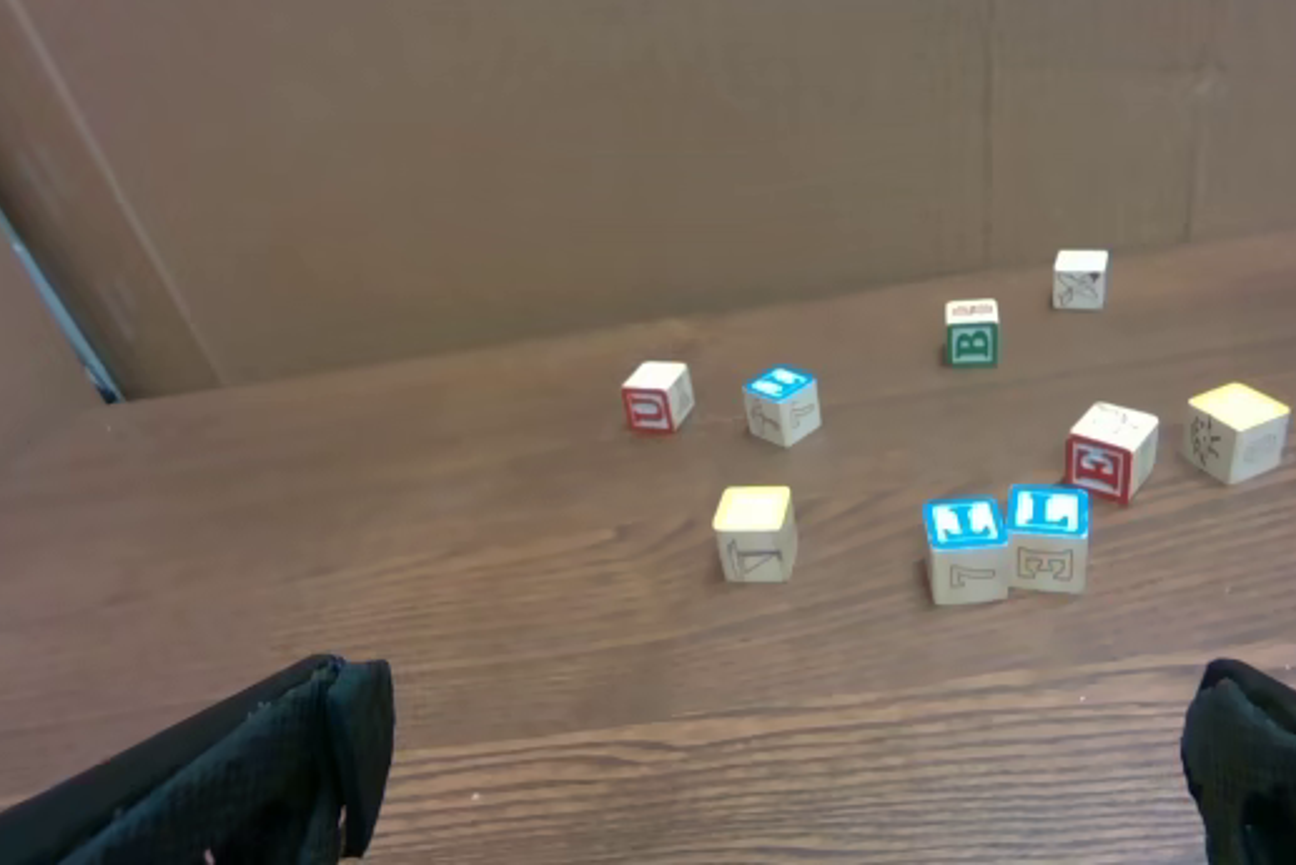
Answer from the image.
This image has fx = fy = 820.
What depth would a depth sensor at the camera report for the white cube located at <755, 522>? Answer in centimetres.

34.0 centimeters

How wide is the blue-faced cube located at <971, 562> from the gripper's point of view? Answer in centimetres.

2.9 centimeters

Exceeds 1 centimeter in width: the white cube located at <755, 522>?

Yes

